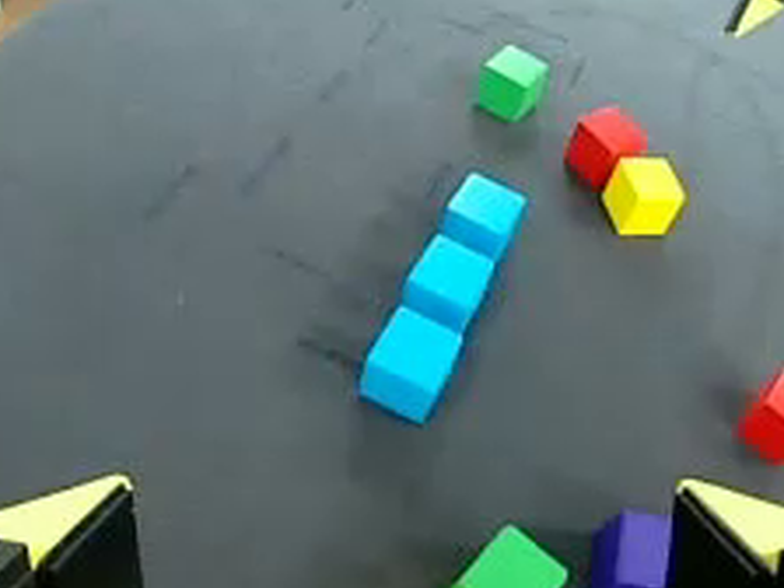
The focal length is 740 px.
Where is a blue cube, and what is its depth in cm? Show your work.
Location: (411, 362)
Opposite edges: (389, 406), (431, 322)
Size in the image = sqrt((431 - 389)^2 + (406 - 322)^2) = 94 px
Actual size: about 3.8 cm
Depth = focal length * actual size / size in the image = 740 * 3.8 / 94 = 29.9 cm
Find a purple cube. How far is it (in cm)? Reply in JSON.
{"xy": [628, 575], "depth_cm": 23.9}
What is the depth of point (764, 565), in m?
0.076
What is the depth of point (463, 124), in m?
0.431
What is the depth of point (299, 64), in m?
0.445
